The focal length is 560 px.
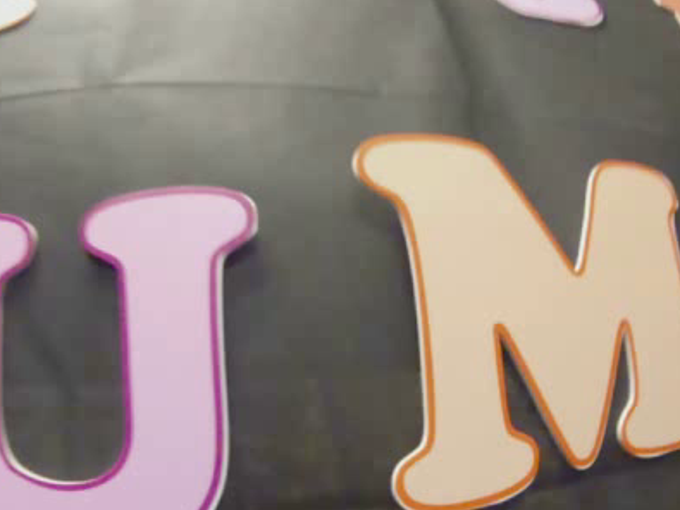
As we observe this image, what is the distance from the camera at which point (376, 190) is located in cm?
39.1

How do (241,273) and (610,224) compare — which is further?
(610,224)

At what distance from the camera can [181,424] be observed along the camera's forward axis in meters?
0.318

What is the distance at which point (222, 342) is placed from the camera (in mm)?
339

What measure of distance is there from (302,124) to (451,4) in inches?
10.46

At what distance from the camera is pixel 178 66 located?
1.418ft

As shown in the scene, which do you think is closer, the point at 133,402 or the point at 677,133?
the point at 133,402

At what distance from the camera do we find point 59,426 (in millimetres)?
314

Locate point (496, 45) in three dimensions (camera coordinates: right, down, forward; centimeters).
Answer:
(15.3, -24.1, 50.9)

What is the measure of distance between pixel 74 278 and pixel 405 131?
0.887 ft

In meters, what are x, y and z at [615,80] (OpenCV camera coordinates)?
(0.292, -0.224, 0.529)

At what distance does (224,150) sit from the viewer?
15.59 inches

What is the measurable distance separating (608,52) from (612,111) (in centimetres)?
11.5

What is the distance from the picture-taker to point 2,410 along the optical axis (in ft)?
1.026

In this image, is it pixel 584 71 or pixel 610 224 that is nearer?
pixel 610 224

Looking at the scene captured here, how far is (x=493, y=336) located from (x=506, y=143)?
0.193 m

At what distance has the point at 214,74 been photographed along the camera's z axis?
0.431 meters

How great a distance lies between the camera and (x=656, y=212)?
0.446 meters

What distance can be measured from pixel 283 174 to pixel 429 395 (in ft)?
0.650

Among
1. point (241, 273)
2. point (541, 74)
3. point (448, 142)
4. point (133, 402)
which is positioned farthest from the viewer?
point (541, 74)

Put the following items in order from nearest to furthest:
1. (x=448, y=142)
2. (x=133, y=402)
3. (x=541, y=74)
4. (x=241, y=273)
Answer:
(x=133, y=402) < (x=241, y=273) < (x=448, y=142) < (x=541, y=74)

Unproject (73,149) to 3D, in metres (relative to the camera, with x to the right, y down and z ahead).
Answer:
(-0.197, -0.097, 0.385)

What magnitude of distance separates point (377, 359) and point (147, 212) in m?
0.187
